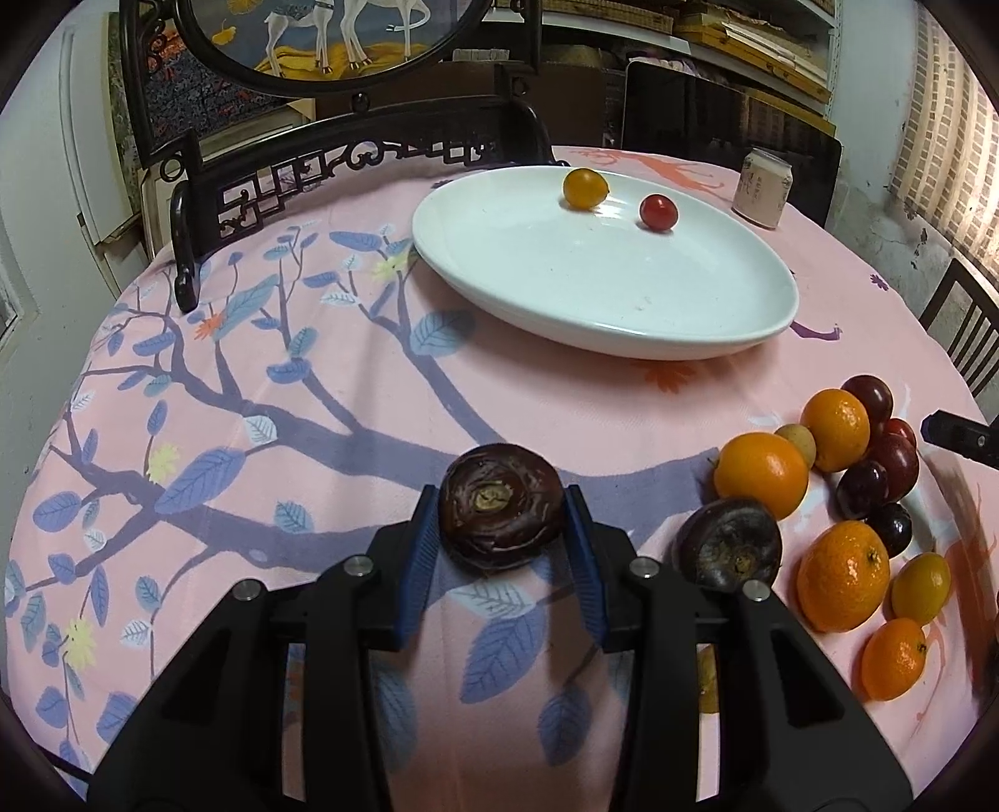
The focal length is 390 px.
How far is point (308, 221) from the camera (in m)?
0.283
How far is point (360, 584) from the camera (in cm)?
7.1
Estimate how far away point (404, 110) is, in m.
0.281
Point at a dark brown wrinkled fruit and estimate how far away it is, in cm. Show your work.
Position in the image: (501, 508)
Edge pixels: (438, 513), (563, 499)
Span in pixels = √((563 - 438)² + (513 - 499)²) = 126 px
Real span ≈ 3.8 cm
Depth = focal length × real span / span in pixels = 390 × 3.8 / 126 = 11.8 cm
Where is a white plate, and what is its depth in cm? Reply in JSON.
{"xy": [591, 280], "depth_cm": 22.0}
